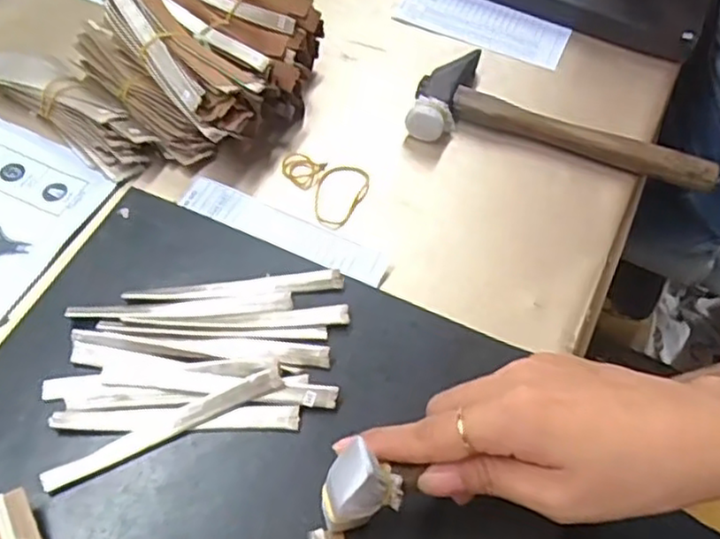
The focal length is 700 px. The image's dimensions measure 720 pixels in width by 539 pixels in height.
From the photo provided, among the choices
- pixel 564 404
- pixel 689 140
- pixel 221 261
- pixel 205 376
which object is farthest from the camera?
pixel 689 140

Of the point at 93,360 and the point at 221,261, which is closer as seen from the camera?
the point at 93,360

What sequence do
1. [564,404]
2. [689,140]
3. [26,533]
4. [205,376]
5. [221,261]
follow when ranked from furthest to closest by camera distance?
1. [689,140]
2. [221,261]
3. [205,376]
4. [26,533]
5. [564,404]

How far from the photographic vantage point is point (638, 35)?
1.852 feet

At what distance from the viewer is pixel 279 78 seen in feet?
1.56

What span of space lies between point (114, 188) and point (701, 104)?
0.52 m

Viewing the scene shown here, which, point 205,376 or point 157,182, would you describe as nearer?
point 205,376

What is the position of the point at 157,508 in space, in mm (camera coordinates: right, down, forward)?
(-97, 115, 333)

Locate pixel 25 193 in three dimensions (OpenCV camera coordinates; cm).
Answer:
(-22.0, -5.0, 45.6)

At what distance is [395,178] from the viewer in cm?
48.7

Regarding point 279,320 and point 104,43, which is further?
point 104,43

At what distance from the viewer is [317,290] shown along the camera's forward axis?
0.40 meters

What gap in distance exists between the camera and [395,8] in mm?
587

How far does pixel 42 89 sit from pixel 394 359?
305 millimetres

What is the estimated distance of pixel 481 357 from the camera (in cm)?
38.8

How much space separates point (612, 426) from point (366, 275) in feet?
0.67

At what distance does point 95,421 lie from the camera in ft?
1.15

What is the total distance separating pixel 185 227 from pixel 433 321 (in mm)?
160

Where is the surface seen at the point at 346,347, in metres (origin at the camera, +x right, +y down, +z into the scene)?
(-0.008, 0.043, 0.383)

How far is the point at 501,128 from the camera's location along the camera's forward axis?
1.670 feet

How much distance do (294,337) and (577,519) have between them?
17.3 centimetres

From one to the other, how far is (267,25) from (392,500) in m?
0.35

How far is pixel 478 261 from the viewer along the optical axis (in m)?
0.45
